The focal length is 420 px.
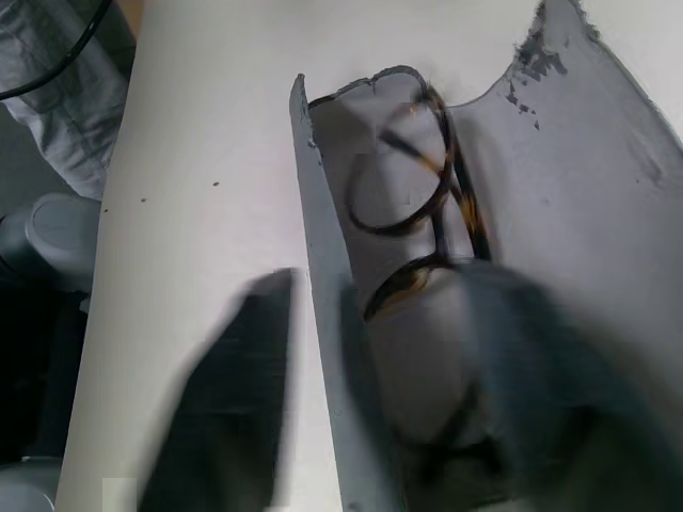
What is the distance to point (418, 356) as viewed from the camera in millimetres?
140

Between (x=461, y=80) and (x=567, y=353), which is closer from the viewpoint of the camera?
(x=567, y=353)

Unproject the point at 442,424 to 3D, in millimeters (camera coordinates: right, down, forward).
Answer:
(32, 52, 128)

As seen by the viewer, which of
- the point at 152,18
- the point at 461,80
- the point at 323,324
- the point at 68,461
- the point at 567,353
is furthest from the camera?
the point at 152,18

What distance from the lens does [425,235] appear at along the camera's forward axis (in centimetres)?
16.2

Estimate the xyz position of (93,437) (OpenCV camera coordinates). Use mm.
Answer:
(-91, 69, 154)

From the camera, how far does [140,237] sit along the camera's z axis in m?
0.195

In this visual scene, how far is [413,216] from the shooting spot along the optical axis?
167 mm

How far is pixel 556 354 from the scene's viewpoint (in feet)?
0.221

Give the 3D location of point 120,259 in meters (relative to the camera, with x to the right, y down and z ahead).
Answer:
(-0.099, 0.003, 0.191)

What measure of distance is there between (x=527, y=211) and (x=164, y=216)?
0.515 ft

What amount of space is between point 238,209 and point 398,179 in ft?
0.235

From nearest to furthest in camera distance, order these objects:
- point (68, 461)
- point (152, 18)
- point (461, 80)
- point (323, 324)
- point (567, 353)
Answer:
point (567, 353) → point (323, 324) → point (68, 461) → point (461, 80) → point (152, 18)

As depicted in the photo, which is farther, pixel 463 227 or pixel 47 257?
pixel 47 257

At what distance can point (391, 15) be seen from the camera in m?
0.230

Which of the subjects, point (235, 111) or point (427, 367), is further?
point (235, 111)

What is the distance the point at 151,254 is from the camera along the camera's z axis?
189mm

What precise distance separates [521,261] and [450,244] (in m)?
0.025

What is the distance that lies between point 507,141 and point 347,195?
2.69 inches

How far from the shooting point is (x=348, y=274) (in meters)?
0.110

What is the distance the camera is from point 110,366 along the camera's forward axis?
0.166 m

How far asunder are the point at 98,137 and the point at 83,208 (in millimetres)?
534

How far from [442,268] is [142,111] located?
19.3 cm
